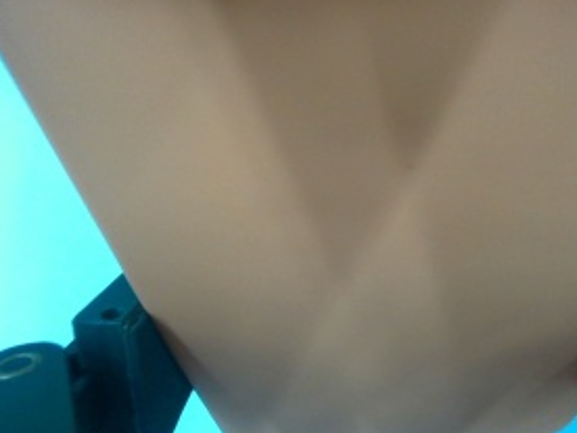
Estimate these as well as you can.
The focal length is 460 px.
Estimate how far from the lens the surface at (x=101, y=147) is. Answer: It's roughly 0.047 m from the lens.
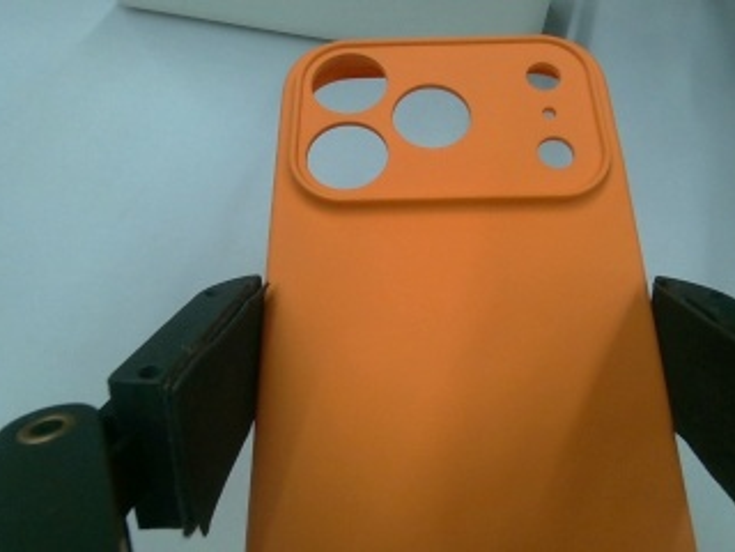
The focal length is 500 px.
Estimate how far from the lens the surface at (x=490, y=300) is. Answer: It's roughly 0.085 m from the lens.
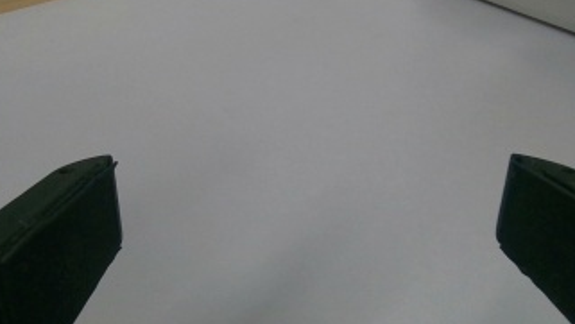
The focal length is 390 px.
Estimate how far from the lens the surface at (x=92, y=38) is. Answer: It's roughly 0.289 m from the lens.
